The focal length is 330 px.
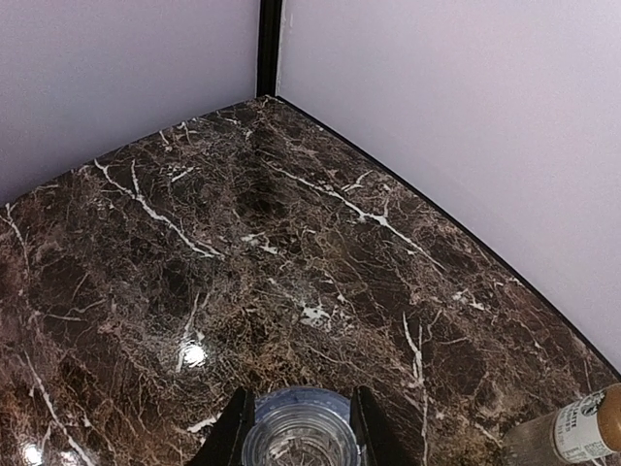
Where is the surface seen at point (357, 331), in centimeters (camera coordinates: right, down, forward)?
(5.5, 9.6, 31.4)

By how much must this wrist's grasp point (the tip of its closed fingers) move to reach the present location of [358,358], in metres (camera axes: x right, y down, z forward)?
(0.053, 0.065, 0.201)

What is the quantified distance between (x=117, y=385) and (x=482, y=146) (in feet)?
1.603

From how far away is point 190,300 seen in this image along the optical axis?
1.035 ft

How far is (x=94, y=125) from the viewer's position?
1.476 feet

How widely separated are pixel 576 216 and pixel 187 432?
474 mm

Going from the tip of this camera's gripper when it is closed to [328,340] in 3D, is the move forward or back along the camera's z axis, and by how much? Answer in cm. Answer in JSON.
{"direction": "forward", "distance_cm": 21.1}

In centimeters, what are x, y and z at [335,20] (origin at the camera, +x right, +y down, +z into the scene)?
(5.4, -33.9, 45.3)

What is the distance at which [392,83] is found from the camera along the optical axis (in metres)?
0.436

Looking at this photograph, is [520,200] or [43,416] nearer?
[43,416]

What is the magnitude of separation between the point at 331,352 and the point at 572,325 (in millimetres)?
360

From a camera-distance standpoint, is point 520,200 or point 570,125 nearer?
point 570,125

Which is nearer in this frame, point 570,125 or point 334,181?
point 570,125

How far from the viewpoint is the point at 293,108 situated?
61.8 cm

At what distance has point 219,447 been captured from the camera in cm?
6.3

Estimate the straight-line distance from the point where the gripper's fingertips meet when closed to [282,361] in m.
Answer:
0.204

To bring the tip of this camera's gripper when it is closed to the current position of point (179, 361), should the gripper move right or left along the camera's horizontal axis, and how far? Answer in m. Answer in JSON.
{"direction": "left", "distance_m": 0.112}

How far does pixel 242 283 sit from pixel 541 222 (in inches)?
14.78

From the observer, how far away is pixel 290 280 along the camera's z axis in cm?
34.5

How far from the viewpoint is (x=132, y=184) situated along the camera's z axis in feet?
1.356

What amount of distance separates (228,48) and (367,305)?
506 millimetres

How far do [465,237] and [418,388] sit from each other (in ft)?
0.740

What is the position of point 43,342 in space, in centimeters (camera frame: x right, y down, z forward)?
(-26.4, 11.1, 25.6)

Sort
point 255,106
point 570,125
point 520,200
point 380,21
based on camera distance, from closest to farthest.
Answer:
point 570,125
point 520,200
point 380,21
point 255,106

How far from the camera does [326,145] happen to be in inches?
20.19

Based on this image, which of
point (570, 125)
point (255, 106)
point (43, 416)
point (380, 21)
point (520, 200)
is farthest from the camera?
point (255, 106)

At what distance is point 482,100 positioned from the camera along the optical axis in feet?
1.139
